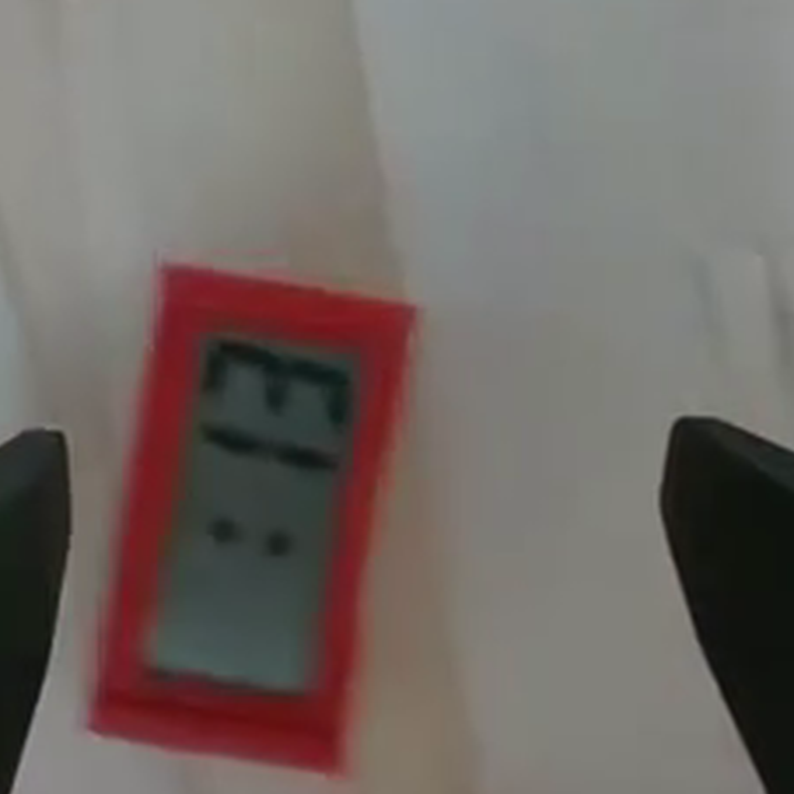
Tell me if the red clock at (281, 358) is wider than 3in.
No.

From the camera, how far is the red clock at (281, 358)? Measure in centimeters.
15.2

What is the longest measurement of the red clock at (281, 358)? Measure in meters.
0.062

